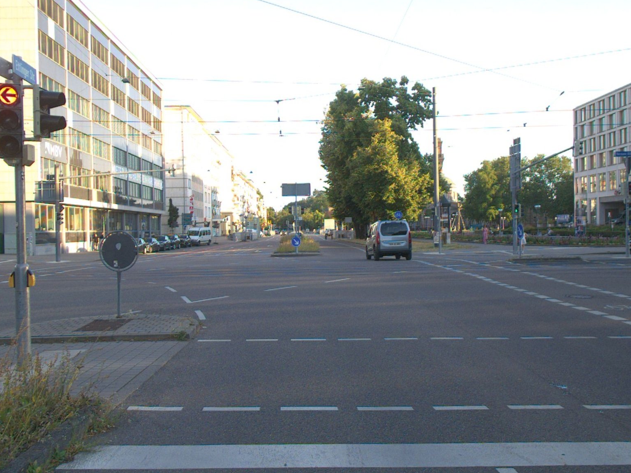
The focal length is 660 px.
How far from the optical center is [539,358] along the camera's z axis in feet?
27.7

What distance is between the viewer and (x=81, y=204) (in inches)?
2445

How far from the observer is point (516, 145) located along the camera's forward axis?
43.4 m

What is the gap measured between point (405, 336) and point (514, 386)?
3.46m

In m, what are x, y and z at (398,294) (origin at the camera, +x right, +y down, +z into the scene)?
(2.02, 1.35, 16.17)

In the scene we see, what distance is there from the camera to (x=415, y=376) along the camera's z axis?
7314mm

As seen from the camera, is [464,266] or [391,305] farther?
[464,266]

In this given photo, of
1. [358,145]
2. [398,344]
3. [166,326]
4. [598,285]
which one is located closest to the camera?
[398,344]

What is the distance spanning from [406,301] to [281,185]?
3183 cm

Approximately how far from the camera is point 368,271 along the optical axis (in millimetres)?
23699

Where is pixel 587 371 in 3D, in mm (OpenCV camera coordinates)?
(3107, 1473, 7568)

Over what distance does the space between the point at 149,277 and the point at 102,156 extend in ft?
167

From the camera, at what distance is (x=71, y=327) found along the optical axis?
1073 cm

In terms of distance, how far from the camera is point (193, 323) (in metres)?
10.7

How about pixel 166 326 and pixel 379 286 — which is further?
pixel 379 286

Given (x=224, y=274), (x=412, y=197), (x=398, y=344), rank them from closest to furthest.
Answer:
1. (x=398, y=344)
2. (x=224, y=274)
3. (x=412, y=197)

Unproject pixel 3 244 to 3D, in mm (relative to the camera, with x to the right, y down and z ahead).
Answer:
(-24805, 619, 52471)

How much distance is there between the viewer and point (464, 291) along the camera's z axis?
54.8 ft

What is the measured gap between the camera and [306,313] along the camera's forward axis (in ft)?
42.1

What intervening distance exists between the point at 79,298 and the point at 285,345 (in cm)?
905

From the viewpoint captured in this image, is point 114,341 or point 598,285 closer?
point 114,341

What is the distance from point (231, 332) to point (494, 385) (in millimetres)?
4822

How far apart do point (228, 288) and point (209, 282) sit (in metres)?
2.11
